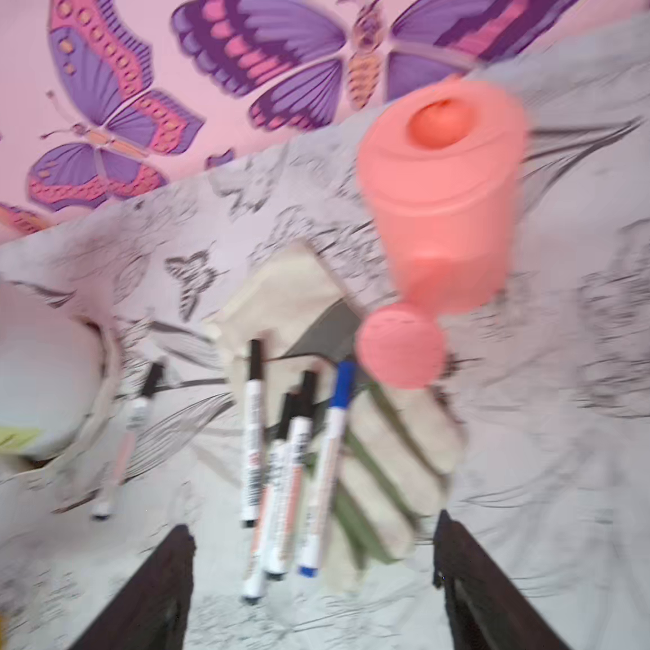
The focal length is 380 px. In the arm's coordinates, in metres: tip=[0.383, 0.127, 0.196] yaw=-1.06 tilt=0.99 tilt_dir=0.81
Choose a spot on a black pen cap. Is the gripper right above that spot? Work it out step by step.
Black pen cap: pixel (288, 397)
Going straight down, the gripper lands at: (428, 535)
Gap right in the picture ≈ -0.092 m
Gap up in the picture ≈ 0.091 m
Picture right, in the arm's axes = (cos(yaw), sin(yaw)) = (cos(-1.06), sin(-1.06)) = (0.489, -0.872)
Picture up, in the arm's axes = (-sin(yaw), cos(yaw)) = (0.872, 0.489)
Move = gap right * picture right + gap up * picture up = -0.092 * (0.489, -0.872) + 0.091 * (0.872, 0.489) = (0.034, 0.125) m
Target = tip + move = (0.383, 0.127) + (0.034, 0.125) = (0.417, 0.252) m
Length of the move = sqrt(0.034^2 + 0.125^2) = 0.130 m
Lined up (within 0.02 m)? 0.130 >= 0.02, so no
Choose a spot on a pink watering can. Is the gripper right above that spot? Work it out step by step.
Pink watering can: pixel (443, 146)
Going straight down, the gripper lands at: (428, 535)
Gap right in the picture ≈ 0.051 m
Gap up in the picture ≈ 0.191 m
Picture right, in the arm's axes = (cos(yaw), sin(yaw)) = (cos(-1.06), sin(-1.06)) = (0.489, -0.872)
Picture up, in the arm's axes = (-sin(yaw), cos(yaw)) = (0.872, 0.489)
Move = gap right * picture right + gap up * picture up = 0.051 * (0.489, -0.872) + 0.191 * (0.872, 0.489) = (0.191, 0.049) m
Target = tip + move = (0.383, 0.127) + (0.191, 0.049) = (0.574, 0.176) m
Length of the move = sqrt(0.191^2 + 0.049^2) = 0.197 m
Lined up (within 0.02 m)? 0.197 >= 0.02, so no
